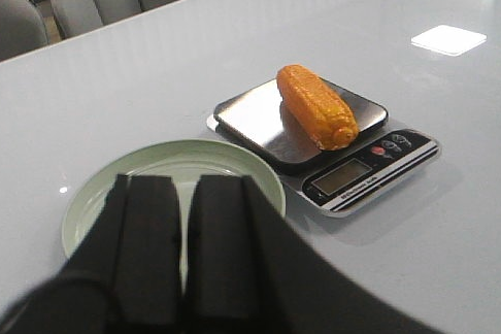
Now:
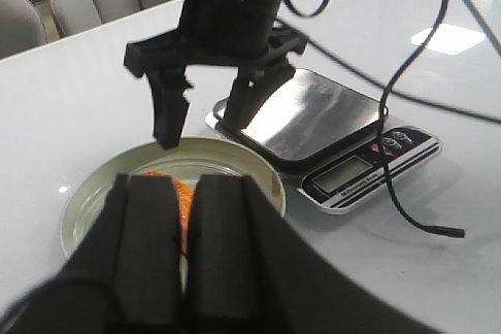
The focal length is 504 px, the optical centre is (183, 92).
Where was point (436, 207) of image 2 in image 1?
[435, 211]
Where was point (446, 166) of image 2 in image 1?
[445, 169]
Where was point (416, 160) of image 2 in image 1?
[416, 163]
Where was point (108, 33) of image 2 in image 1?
[110, 34]
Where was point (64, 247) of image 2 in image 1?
[65, 249]
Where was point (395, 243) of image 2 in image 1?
[394, 246]
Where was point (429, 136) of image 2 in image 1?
[428, 139]
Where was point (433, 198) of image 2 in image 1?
[432, 201]
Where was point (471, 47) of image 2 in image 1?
[471, 49]
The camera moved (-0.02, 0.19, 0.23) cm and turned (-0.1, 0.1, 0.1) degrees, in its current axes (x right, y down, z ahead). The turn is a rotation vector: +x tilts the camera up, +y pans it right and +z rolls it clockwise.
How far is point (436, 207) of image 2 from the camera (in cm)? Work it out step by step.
In image 1: (435, 211)
Lens distortion: small
Corrected for the turn = (435, 211) rotated by (0.1, -0.1, -0.1) degrees = (434, 210)
Parallax in y = 210 − 207 = 3 px, too small to triangulate
Depth by eye ≈ 43.2 cm
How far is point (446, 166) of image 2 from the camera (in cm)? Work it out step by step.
In image 1: (445, 169)
Lens distortion: small
Corrected for the turn = (445, 169) rotated by (0.1, -0.1, -0.1) degrees = (444, 168)
Parallax in x = 444 − 446 = -2 px, too small to triangulate
Depth by eye ≈ 47.4 cm
